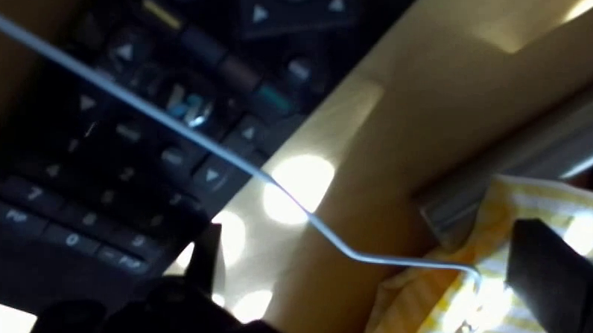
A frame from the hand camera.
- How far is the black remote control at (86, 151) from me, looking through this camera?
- About 12.3 centimeters.
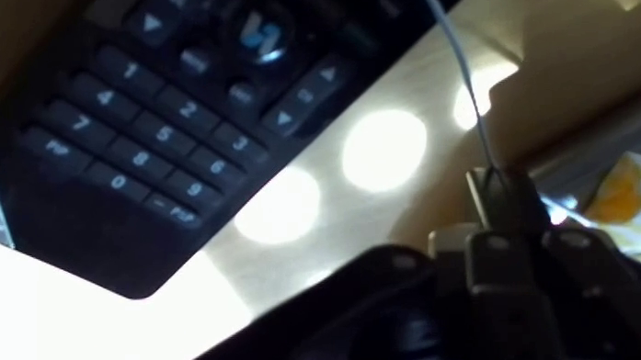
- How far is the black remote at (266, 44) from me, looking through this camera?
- About 13.8 centimeters.
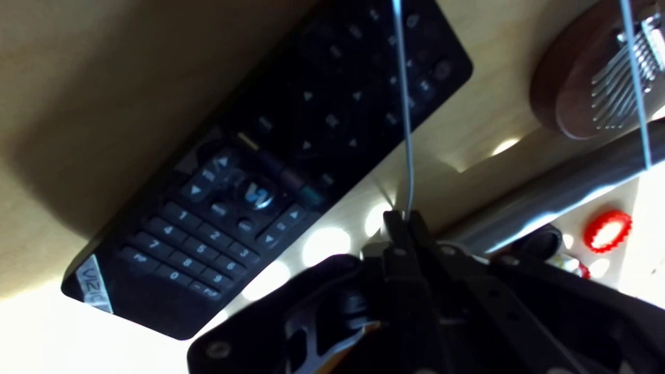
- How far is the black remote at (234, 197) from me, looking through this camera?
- About 13.6 centimeters.
